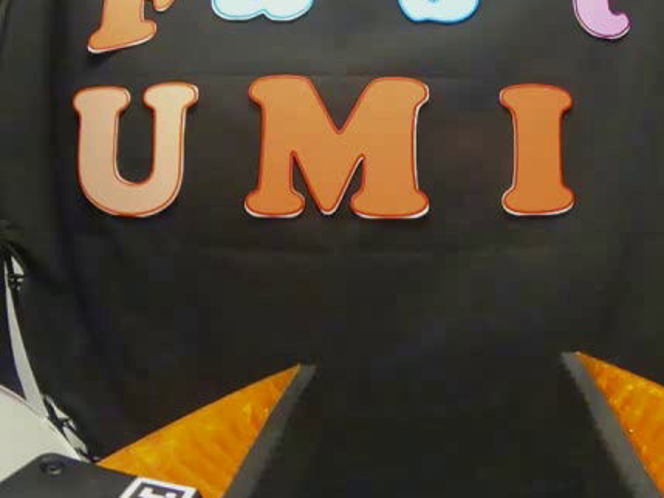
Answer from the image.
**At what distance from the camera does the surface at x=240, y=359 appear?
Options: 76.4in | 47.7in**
47.7in

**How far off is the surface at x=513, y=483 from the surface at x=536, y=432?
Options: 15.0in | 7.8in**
7.8in

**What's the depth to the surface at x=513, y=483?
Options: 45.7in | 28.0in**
45.7in

